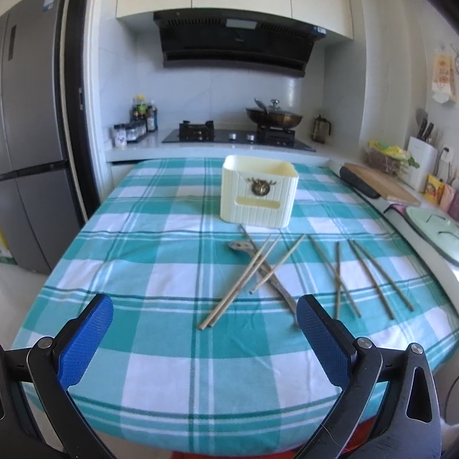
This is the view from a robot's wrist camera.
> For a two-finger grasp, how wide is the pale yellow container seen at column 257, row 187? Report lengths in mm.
157 mm
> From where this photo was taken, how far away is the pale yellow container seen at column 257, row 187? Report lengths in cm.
42.4 cm
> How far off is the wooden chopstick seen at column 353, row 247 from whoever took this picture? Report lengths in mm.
414 mm
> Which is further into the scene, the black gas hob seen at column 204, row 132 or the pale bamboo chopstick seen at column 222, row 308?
The black gas hob
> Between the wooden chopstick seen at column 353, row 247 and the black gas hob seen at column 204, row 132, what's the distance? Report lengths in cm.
90.6 cm
